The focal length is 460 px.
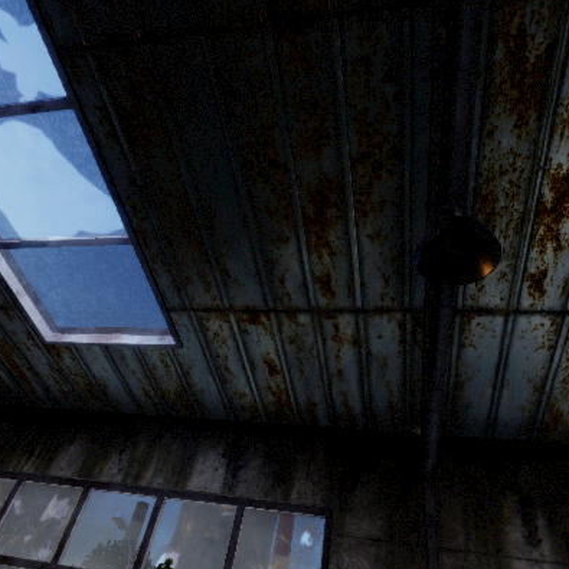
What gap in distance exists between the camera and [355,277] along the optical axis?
14.8ft

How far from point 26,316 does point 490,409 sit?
577 cm

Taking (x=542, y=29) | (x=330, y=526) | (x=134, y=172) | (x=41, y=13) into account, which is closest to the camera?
(x=542, y=29)

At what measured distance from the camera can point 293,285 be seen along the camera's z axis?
4.73 metres

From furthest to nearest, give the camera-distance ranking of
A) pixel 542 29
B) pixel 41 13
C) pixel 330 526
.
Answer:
pixel 330 526
pixel 41 13
pixel 542 29

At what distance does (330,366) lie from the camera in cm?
543

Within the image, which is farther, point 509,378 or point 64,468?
point 64,468

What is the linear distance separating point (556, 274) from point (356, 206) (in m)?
1.87

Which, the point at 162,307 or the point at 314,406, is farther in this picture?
the point at 314,406

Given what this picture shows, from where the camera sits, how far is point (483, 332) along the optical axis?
467 centimetres

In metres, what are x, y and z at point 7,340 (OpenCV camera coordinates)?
(-3.81, 0.77, 6.31)

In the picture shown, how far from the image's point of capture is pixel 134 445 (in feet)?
21.5

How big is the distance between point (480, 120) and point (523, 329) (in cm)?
222

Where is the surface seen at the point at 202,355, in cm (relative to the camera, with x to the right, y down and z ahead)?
(-103, 87, 573)

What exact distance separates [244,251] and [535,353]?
10.3 ft

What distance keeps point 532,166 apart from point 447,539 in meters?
3.98

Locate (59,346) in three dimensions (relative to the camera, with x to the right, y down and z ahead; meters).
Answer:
(-3.02, 0.83, 6.17)

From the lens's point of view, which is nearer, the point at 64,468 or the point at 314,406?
the point at 314,406

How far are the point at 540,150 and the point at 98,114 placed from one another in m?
3.55

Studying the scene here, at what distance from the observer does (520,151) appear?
3.47m

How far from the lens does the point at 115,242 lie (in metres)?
4.88

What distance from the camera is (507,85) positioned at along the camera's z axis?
3.19 meters

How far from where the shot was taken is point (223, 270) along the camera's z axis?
476 centimetres
